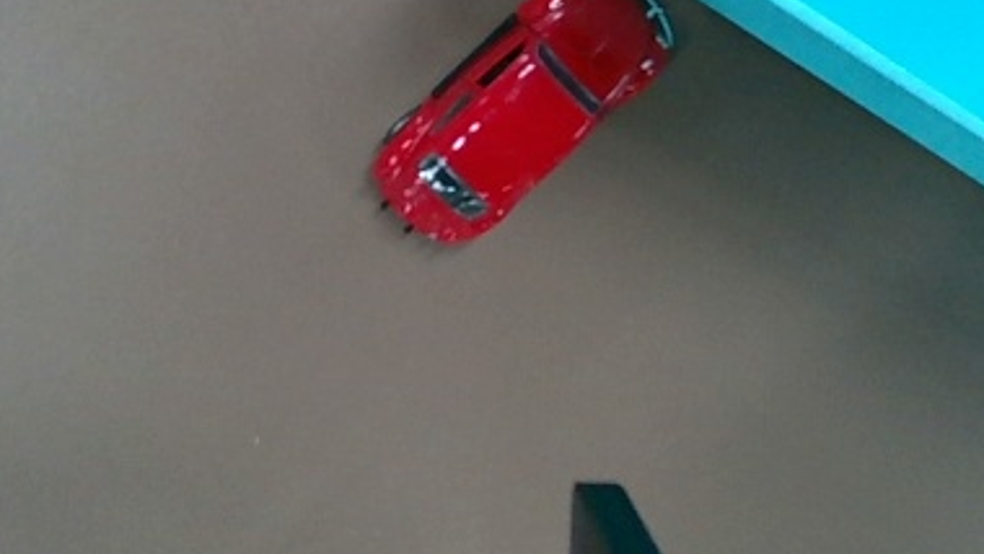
The distance separating the tiny glossy red beetle car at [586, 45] from the fingertips is 19.8 centimeters.
